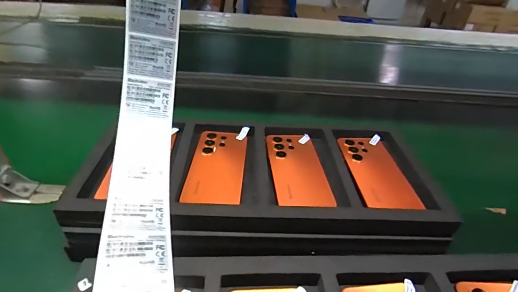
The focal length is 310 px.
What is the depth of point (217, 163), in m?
0.464
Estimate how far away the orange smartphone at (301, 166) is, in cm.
47.3
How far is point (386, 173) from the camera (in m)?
0.476
